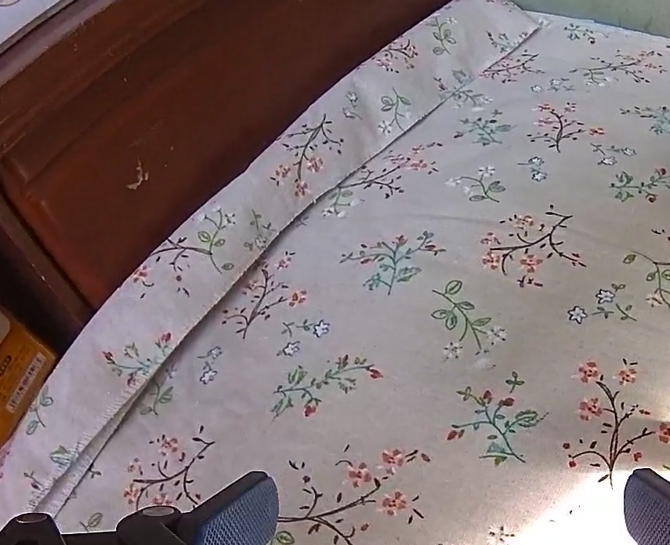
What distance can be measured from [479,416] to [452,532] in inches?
2.12

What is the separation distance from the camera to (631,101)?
37.4cm

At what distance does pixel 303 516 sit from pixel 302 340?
96 mm

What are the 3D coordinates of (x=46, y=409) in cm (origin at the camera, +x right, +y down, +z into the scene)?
(-16.0, 6.8, 28.6)

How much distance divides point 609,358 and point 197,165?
0.25 metres

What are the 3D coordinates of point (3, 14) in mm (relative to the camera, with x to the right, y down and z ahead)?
(-185, -141, 259)

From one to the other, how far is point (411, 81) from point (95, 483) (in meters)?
0.34

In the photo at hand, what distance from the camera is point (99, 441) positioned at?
0.29m

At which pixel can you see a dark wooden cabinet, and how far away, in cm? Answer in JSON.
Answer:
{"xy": [178, 55], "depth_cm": 30.8}

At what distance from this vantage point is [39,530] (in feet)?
0.28

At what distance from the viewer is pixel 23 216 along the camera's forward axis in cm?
27.1

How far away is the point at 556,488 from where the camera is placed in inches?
8.27

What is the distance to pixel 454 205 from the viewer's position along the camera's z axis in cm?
33.7

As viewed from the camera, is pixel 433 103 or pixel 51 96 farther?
pixel 433 103

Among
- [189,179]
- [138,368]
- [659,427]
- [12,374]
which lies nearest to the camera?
[659,427]

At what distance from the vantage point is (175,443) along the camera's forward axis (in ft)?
0.92

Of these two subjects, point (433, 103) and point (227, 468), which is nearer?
point (227, 468)

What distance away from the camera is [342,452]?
25.1cm
